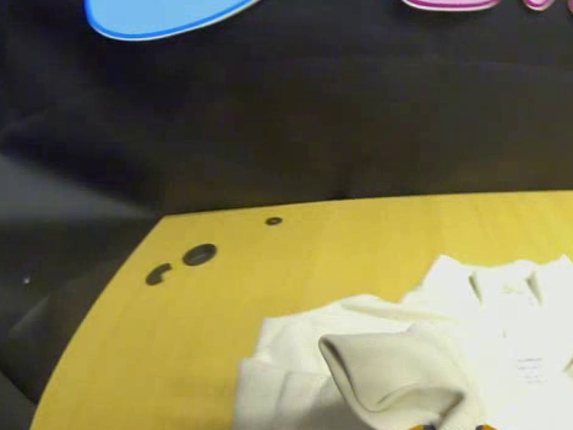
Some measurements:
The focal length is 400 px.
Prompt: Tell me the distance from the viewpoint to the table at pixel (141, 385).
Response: The camera is 37 cm from the table at pixel (141, 385).

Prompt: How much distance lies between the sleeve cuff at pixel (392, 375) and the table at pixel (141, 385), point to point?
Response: 32 cm or so.

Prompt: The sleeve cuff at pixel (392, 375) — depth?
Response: It's roughly 16 cm from the lens.

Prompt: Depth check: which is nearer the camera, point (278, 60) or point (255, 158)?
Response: point (278, 60)

